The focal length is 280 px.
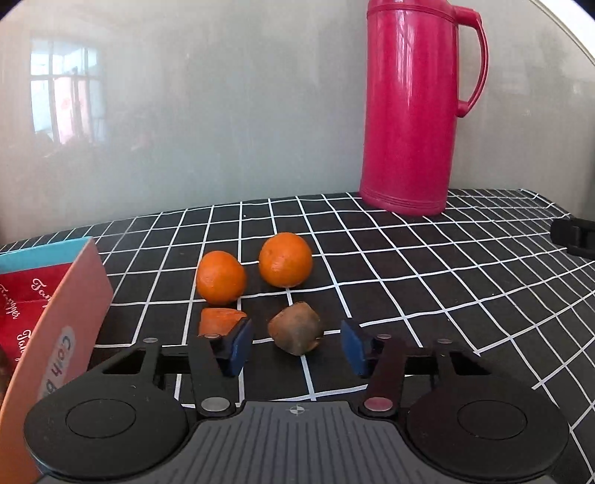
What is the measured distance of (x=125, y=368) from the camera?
0.247ft

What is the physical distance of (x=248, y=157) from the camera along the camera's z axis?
0.385 metres

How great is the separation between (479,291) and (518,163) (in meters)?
0.507

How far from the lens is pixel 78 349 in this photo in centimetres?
13.4

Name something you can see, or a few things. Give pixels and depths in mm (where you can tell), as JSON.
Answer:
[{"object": "cloth", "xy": [428, 267], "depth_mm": 243}, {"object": "kiwi", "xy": [295, 328], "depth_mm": 152}, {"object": "box", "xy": [55, 317]}]

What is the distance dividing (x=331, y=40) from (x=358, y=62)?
0.054m

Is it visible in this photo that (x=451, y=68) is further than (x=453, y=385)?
Yes

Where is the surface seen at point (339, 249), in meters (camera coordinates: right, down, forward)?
(0.042, -0.007, 0.273)

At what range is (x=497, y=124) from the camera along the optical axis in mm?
416

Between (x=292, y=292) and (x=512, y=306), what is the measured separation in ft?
0.649

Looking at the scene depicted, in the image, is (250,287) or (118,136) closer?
(250,287)

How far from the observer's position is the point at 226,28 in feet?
0.914

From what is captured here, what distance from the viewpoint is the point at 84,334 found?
0.145 meters

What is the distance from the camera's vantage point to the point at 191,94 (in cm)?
32.0

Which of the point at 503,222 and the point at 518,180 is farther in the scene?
the point at 518,180

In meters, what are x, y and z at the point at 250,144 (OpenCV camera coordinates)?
(-0.067, -0.163, 0.376)

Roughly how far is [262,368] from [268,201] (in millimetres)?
266

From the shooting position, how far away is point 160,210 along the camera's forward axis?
39.4cm
